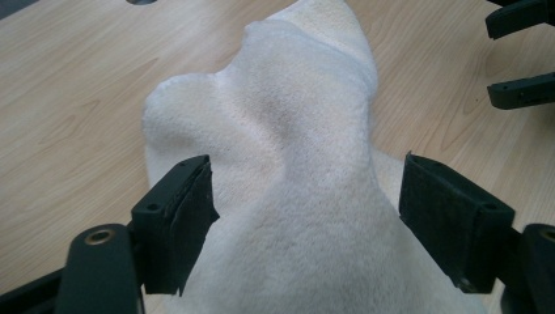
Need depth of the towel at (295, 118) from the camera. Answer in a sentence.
It's about 148 mm away.
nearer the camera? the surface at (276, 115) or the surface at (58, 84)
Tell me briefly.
The surface at (276, 115).
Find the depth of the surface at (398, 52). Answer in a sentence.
The surface at (398, 52) sits about 297 mm away.
